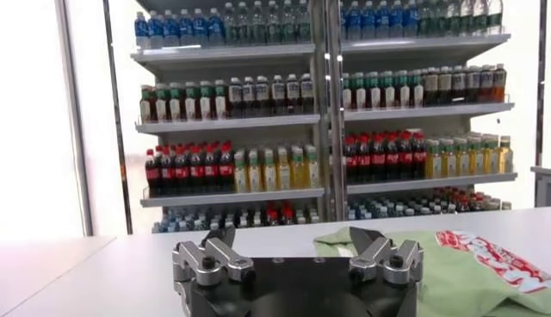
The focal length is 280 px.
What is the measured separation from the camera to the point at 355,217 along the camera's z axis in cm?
148.6

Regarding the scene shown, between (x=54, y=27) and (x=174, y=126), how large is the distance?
1.28 meters

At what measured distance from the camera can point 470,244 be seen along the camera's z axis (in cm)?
45.9

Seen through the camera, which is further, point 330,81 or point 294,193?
point 294,193

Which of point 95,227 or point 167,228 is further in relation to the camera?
point 95,227

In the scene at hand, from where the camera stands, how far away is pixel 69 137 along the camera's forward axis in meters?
1.92

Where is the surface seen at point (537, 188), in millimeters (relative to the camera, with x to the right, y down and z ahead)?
(1194, 115, 1283)

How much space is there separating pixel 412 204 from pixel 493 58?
1.24 m

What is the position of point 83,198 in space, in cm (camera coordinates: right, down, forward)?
(-132.7, 24.5, 195.0)

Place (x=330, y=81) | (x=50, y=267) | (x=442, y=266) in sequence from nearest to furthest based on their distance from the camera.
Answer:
(x=442, y=266) < (x=50, y=267) < (x=330, y=81)

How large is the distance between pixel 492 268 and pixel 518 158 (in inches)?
85.14

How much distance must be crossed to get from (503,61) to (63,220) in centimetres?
323.2

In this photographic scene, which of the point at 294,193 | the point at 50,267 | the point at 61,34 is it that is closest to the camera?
the point at 50,267

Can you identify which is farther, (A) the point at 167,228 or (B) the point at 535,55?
(B) the point at 535,55

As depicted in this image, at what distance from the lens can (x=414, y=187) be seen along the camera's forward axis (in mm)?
1406

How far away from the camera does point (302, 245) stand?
0.56 meters

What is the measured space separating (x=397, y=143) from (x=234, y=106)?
0.83 m

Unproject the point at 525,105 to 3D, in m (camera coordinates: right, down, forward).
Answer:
(1.734, -0.398, 1.952)

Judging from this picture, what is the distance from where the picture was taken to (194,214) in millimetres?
1498

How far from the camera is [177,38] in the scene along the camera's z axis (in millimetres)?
1378

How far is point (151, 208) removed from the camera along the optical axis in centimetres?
188.5

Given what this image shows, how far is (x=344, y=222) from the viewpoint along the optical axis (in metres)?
0.68

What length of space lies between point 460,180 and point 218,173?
1.20 meters
